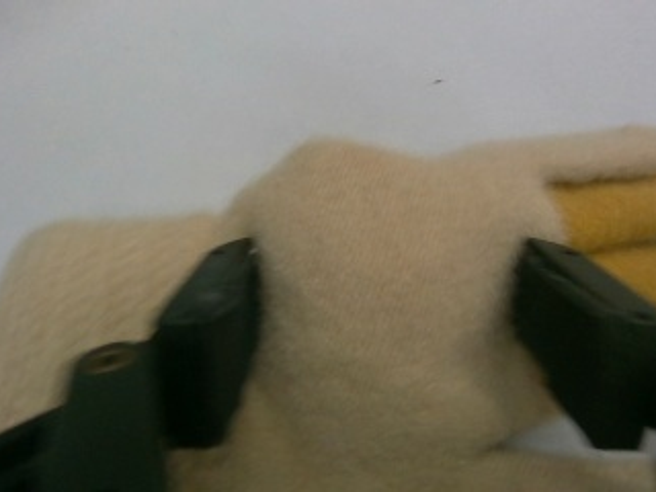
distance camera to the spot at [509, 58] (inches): 6.0
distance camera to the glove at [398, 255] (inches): 3.4
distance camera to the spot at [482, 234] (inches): 3.5
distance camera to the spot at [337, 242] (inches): 3.4
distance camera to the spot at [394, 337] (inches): 3.3
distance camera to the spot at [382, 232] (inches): 3.5
